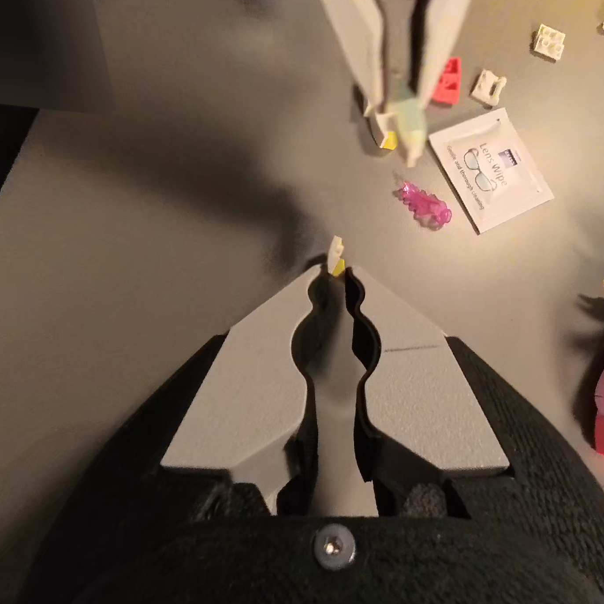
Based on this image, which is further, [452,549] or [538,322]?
[538,322]

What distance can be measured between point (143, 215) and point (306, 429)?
0.397 ft

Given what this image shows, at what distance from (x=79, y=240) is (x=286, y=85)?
0.12 metres

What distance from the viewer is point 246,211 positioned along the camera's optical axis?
0.16 metres

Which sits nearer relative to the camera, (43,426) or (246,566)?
(246,566)

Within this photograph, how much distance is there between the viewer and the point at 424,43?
0.11m

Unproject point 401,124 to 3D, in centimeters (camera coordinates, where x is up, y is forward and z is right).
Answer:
(6.0, 11.6, 3.4)

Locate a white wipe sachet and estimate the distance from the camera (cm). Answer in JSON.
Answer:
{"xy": [490, 169], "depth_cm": 17.1}

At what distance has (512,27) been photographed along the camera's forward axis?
19.3 centimetres

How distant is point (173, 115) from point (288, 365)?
0.442ft

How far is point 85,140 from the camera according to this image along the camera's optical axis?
158 mm

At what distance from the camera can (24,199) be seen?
15.1cm

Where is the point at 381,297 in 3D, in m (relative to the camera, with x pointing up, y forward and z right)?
(0.001, 0.110, 0.026)

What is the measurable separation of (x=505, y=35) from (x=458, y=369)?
0.22m

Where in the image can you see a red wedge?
(448, 81)

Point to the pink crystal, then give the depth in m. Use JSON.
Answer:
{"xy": [423, 205], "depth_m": 0.162}

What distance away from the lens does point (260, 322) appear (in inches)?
4.05

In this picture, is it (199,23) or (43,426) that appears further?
(199,23)

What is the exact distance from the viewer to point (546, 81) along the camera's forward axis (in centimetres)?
18.8

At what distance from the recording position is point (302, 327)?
0.10 m
